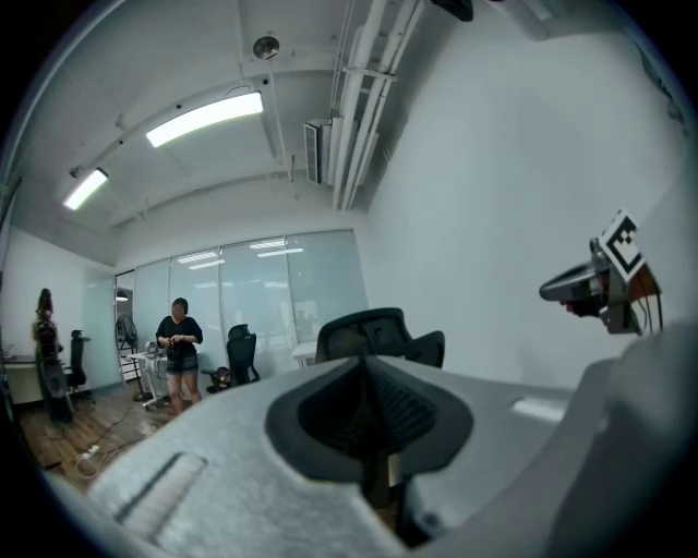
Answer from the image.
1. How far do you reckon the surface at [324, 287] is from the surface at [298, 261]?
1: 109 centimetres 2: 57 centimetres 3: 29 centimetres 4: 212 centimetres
2
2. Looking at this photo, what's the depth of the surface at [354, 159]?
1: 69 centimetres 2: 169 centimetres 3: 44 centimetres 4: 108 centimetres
2
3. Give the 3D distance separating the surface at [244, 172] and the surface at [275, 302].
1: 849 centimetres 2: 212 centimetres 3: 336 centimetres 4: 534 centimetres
2
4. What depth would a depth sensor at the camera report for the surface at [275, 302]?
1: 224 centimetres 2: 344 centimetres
1
